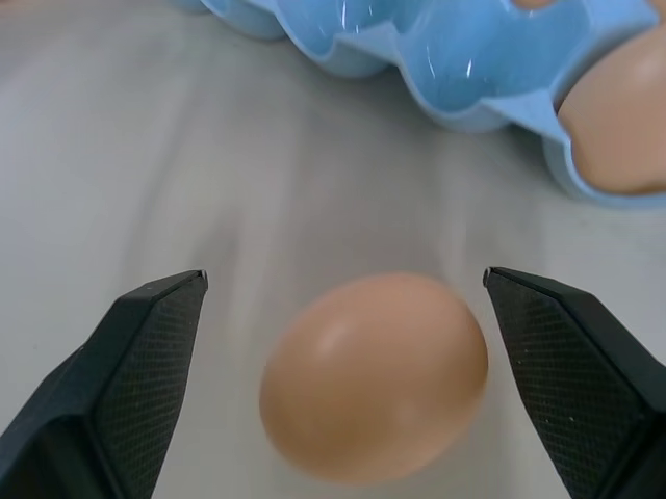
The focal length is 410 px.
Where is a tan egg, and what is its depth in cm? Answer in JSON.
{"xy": [373, 384], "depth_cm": 7.3}
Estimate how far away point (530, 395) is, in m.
0.078
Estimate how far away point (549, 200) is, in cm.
12.8
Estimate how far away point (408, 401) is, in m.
0.073
